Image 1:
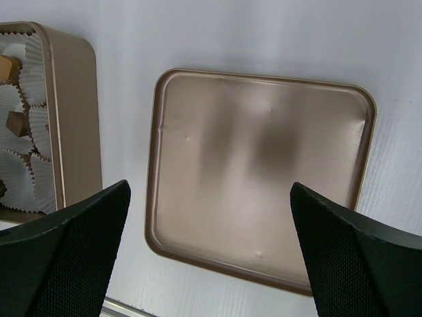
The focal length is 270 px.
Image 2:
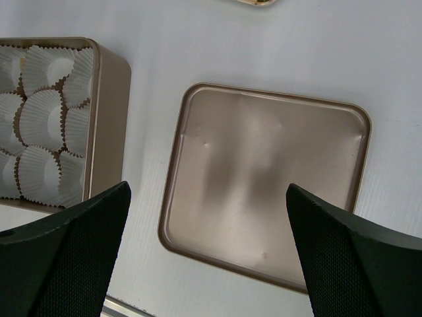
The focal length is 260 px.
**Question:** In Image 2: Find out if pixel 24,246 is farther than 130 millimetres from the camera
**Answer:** no

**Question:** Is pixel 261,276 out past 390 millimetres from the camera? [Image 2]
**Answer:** no

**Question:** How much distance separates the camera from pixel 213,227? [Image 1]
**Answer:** Looks like 260 millimetres.

